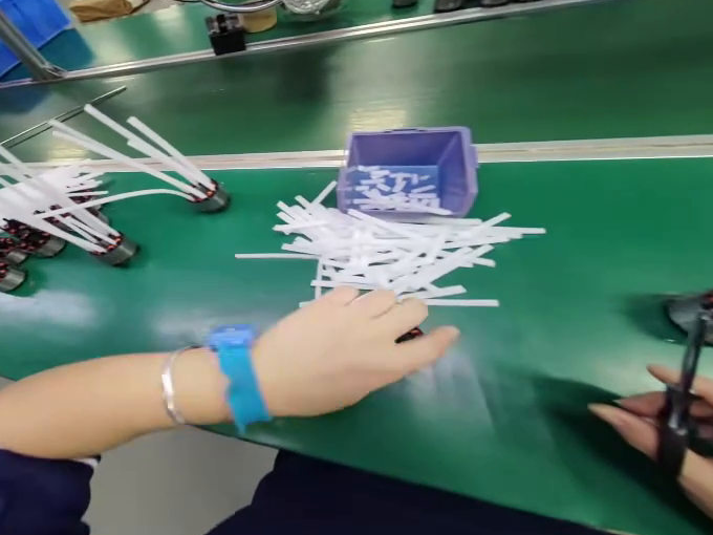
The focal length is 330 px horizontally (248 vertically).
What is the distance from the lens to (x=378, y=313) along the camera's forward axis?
0.243 metres

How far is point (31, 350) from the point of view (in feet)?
1.056

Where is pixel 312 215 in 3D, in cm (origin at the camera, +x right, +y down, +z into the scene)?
(-4.8, -7.7, 37.8)

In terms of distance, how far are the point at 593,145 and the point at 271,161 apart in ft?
1.182

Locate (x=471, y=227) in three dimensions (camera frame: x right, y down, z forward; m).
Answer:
(0.107, -0.056, 0.388)

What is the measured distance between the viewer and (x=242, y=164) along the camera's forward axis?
40.9 centimetres

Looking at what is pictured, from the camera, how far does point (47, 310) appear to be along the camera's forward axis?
1.083ft

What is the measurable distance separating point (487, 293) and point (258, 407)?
24.8 centimetres

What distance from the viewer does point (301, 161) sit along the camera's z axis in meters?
0.431

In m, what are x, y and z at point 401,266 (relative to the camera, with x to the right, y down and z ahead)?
(0.039, -0.003, 0.356)

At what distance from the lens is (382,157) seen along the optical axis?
1.378 ft

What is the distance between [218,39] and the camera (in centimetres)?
55.1

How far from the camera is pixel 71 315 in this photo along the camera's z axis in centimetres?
34.0

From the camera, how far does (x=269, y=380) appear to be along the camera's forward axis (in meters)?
0.202
